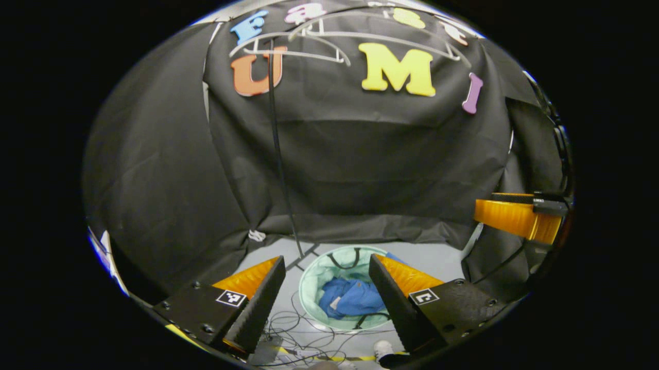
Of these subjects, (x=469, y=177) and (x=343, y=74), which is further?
(x=469, y=177)

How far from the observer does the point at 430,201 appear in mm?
843

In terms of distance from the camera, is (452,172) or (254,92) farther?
(452,172)

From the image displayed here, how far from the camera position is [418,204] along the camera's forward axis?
2.907 feet

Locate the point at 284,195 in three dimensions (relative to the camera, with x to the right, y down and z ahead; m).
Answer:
(-0.205, 0.033, 0.730)

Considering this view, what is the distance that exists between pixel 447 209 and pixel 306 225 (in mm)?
917

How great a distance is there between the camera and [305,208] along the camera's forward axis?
0.988 metres

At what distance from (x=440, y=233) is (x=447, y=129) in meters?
0.816

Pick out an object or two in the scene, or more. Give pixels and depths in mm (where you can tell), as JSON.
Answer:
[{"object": "thin black pole", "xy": [278, 153]}, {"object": "pale green laundry hamper", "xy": [314, 277]}, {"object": "blue clothes", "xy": [353, 300]}, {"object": "grey floor", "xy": [437, 257], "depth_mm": 877}]

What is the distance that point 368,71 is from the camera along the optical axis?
495mm

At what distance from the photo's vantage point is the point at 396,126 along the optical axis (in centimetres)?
62.7

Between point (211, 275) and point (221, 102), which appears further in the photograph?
point (211, 275)

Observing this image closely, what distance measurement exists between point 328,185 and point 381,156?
12.51 inches

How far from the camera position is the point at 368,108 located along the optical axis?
597 millimetres

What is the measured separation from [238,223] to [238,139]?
616 millimetres

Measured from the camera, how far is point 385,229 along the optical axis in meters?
1.031

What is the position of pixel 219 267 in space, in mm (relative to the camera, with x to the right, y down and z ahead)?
(-751, 614, 808)

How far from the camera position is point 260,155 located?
0.804 m
